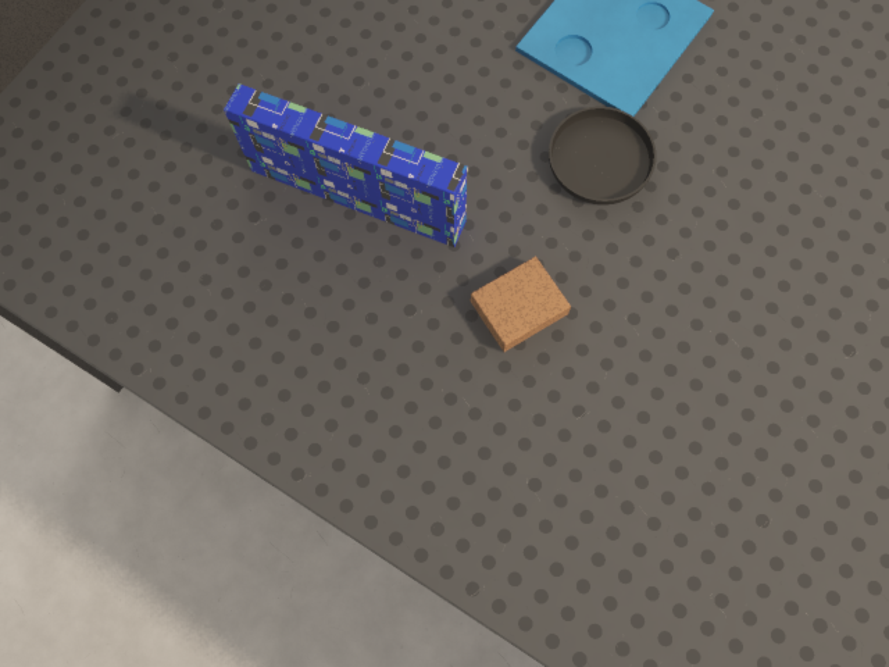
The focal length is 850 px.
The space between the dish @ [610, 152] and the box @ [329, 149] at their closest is 10.4 centimeters.
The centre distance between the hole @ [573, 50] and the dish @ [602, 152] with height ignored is 13.4 centimeters.
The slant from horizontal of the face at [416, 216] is 90 deg.
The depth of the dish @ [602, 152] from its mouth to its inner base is 1.3 centimeters.
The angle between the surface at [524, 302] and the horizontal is 0 deg.
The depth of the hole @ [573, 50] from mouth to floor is 0.6 centimeters.
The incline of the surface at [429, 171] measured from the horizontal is 0 deg.
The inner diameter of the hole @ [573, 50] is 4.1 centimeters.
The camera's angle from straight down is 18 deg.
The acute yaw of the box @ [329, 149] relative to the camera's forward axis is 65 deg.
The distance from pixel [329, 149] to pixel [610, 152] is 30.7 centimeters.
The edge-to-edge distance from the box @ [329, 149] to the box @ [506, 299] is 5.9 centimeters.
